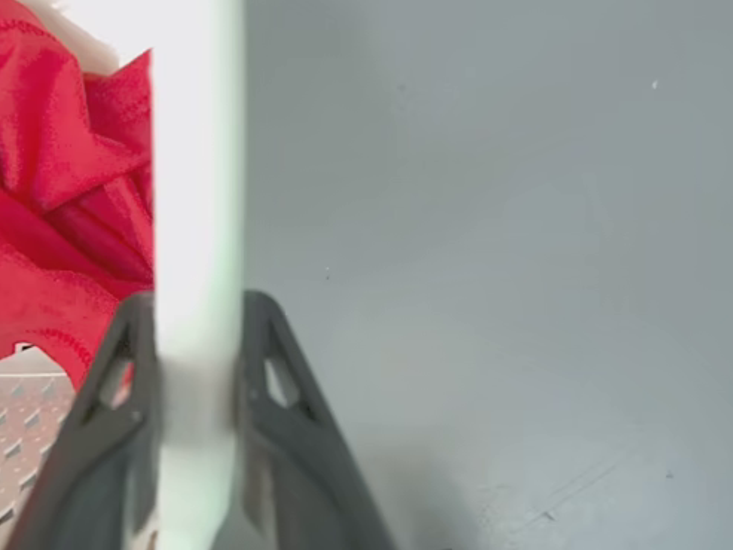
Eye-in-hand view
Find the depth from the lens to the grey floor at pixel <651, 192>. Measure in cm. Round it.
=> 48
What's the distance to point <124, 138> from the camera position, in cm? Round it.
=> 22
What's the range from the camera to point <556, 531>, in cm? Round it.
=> 51
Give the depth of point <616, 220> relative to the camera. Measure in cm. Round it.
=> 48
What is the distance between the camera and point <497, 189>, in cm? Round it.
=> 48
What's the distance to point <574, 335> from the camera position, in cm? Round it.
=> 49
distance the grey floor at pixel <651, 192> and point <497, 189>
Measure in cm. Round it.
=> 9
